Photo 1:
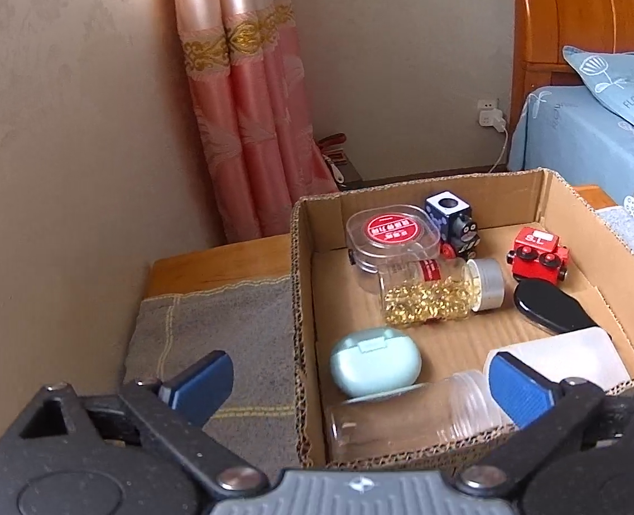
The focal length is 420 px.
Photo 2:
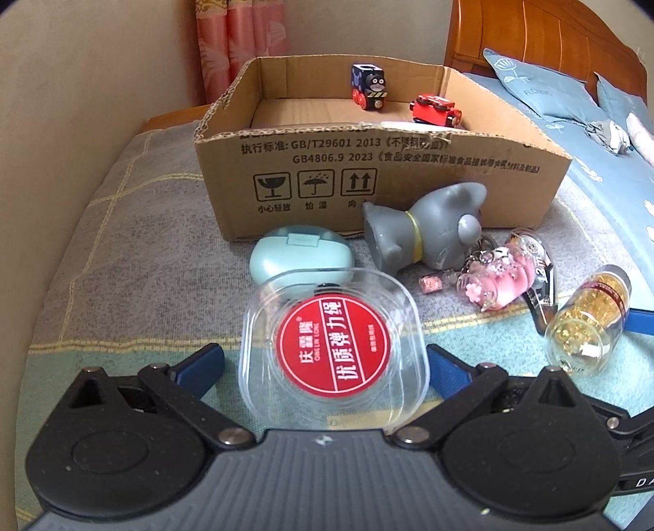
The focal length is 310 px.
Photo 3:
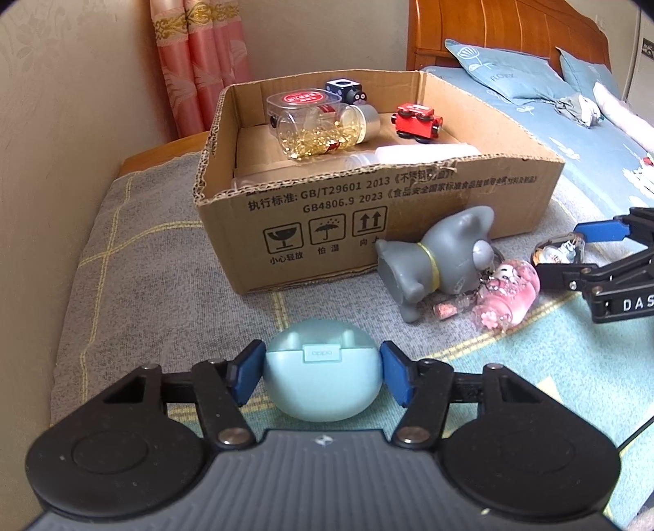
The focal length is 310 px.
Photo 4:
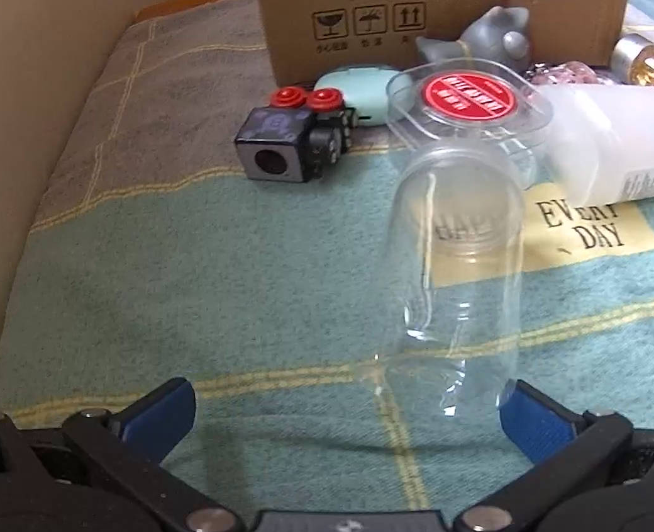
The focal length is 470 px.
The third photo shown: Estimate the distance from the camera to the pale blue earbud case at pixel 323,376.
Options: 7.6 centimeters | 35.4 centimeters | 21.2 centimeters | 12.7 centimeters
12.7 centimeters

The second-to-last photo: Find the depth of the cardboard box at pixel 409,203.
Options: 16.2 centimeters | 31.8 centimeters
16.2 centimeters

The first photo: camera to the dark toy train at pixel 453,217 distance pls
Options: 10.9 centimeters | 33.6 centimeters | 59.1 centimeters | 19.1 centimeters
33.6 centimeters

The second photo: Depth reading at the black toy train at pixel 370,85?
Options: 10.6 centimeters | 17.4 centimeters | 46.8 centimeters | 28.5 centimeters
28.5 centimeters

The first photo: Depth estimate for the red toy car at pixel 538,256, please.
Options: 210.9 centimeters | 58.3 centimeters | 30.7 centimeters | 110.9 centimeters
30.7 centimeters

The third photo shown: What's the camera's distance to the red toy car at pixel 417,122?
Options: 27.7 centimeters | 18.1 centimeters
27.7 centimeters

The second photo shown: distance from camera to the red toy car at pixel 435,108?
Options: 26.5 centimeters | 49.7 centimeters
26.5 centimeters

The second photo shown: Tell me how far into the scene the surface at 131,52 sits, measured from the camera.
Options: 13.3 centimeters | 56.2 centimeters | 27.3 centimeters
27.3 centimeters

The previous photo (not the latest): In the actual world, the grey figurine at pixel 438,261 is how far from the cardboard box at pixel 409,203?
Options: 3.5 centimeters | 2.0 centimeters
3.5 centimeters

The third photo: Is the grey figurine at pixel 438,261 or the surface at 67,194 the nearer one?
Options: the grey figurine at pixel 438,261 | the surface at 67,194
the grey figurine at pixel 438,261

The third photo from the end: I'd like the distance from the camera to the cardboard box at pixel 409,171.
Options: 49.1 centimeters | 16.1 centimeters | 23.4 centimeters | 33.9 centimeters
16.1 centimeters

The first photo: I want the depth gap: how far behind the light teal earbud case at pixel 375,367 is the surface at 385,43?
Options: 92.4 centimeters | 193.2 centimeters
92.4 centimeters

